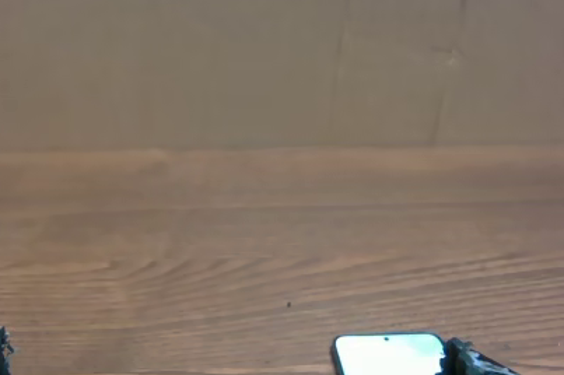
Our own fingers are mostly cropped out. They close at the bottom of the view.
- end effector tip to the phone at pixel (388,364) distance: 23.4 centimetres
